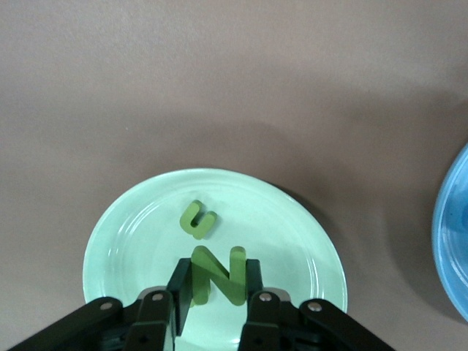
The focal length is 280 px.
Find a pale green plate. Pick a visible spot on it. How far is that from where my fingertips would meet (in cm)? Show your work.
Where the fingertips would meet: at (218, 285), depth ≈ 16.4 cm
Pale green plate: at (139, 241), depth ≈ 22.6 cm
Ahead = object depth - fingertip depth = 22.6 - 16.4 = 6.2 cm
Right of the fingertips ≈ -6.7 cm
Down from the fingertips ≈ -1.2 cm
Distance = √(ahead² + right² + down²) = √(6.2² + (-6.7)² + (-1.2)²) = 9.2 cm
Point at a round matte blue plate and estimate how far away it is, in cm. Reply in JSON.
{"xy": [450, 213], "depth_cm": 18.5}
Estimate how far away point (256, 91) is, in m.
0.199
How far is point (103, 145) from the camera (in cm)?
22.0
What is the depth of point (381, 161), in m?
0.198
